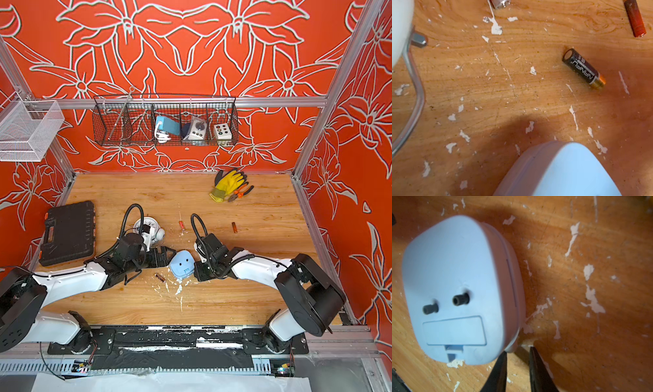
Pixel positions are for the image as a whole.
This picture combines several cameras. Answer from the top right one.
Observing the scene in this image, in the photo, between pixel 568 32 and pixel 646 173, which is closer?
pixel 568 32

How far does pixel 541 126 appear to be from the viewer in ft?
0.63

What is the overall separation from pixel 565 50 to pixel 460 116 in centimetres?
12.5

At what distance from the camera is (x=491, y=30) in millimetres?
184

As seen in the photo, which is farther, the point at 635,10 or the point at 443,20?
the point at 635,10

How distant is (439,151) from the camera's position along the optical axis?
140mm

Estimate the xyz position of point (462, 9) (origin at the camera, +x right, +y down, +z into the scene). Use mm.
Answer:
(-42, -59, 172)

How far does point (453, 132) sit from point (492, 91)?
0.04m

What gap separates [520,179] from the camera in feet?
0.47

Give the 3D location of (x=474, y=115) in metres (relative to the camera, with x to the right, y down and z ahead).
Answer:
(-0.032, 0.011, 0.159)

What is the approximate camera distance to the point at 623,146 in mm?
258

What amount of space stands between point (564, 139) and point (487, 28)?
4.13 inches

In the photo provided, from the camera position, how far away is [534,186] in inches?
5.15

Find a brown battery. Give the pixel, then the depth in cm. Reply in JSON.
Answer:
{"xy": [635, 17], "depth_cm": 32.3}

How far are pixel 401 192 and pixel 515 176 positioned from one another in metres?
0.06

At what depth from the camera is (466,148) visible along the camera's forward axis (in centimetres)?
15.0

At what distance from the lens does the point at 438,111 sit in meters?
0.14

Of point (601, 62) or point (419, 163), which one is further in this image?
point (601, 62)
